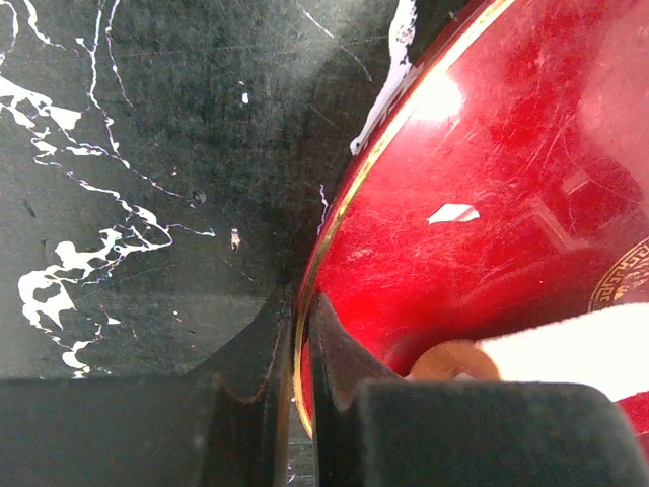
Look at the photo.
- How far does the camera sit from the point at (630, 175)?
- 138 mm
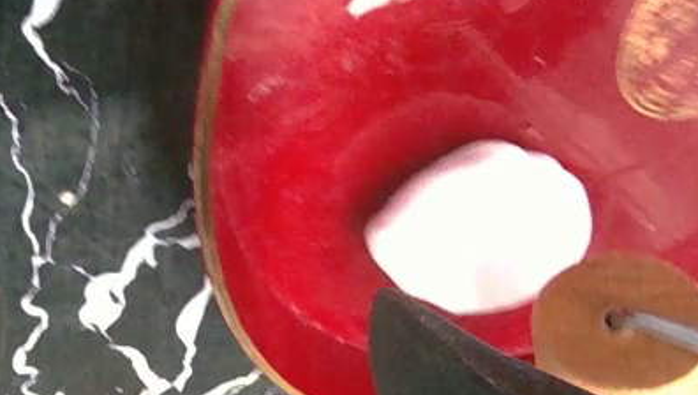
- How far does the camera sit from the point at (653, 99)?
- 225 mm
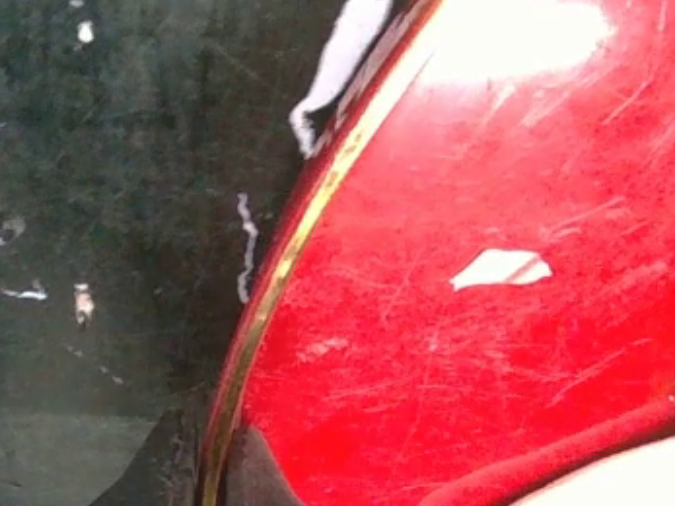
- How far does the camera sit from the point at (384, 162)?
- 127 mm
